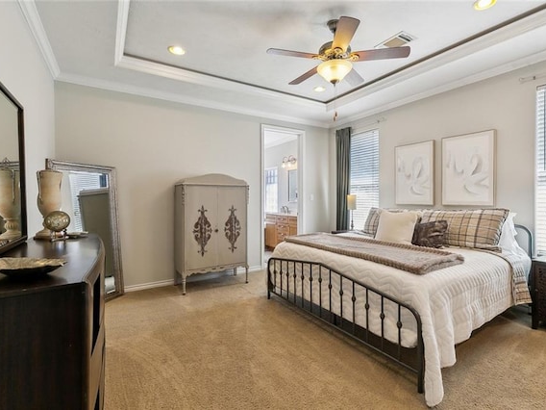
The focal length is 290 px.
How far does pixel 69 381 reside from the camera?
35.2 inches

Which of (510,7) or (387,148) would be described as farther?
(387,148)

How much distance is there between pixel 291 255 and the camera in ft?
10.4

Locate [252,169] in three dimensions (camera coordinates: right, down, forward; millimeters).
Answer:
(-336, -580, 4798)

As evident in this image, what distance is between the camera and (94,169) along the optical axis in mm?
3493

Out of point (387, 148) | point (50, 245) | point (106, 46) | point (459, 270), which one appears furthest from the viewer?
point (387, 148)

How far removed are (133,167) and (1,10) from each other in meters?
2.22

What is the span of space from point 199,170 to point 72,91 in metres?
1.75

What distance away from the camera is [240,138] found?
4.69 meters

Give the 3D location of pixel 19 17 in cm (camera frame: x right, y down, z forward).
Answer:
(-181, -134, 213)

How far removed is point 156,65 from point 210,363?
3.16m

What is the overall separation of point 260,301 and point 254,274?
1.23 m

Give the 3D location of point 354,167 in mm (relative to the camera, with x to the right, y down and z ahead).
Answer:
(1466, -666, 5164)

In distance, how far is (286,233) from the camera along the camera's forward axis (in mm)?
6154

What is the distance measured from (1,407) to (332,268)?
7.07 feet

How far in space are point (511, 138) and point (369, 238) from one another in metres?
1.89

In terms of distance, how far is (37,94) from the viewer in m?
2.63

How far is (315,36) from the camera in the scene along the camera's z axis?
2801 mm

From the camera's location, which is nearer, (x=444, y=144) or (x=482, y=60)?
(x=482, y=60)

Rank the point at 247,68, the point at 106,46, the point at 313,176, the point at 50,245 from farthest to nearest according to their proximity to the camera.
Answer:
the point at 313,176, the point at 247,68, the point at 106,46, the point at 50,245

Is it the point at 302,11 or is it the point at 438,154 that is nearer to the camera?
the point at 302,11

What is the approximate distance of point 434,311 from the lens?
6.07 feet

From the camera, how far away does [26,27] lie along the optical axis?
2.29 m
